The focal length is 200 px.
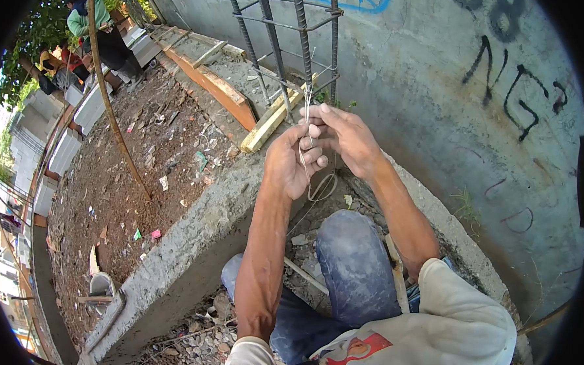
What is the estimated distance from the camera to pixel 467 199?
807 mm

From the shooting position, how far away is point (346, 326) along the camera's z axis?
38.2 centimetres

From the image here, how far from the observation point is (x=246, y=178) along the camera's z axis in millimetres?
517

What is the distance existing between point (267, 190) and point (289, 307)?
347 millimetres

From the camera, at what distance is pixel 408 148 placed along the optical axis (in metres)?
1.260

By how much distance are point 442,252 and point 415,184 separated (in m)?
0.295

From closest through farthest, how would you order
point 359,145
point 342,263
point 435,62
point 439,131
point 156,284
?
point 359,145 → point 342,263 → point 156,284 → point 435,62 → point 439,131

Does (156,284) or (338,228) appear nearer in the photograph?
(338,228)

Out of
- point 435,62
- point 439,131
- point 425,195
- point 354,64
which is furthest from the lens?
point 354,64

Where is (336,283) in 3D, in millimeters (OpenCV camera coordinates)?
(94, 210, 377)

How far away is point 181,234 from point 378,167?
1.648 ft

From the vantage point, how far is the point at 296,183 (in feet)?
1.074

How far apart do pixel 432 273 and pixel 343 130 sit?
288 mm

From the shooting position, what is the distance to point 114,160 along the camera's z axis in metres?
1.063

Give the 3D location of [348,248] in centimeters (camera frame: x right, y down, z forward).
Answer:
(10.5, 12.1, 34.9)

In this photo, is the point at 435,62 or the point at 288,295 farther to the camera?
the point at 435,62

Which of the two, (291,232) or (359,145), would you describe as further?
(291,232)

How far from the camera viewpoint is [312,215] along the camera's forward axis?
0.871 metres

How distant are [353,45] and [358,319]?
1299 millimetres

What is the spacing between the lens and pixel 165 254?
1.518 ft

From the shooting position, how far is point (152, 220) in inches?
34.09

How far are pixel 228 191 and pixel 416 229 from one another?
0.444 metres

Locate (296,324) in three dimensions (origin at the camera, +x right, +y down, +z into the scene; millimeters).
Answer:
(14, 363, 425)
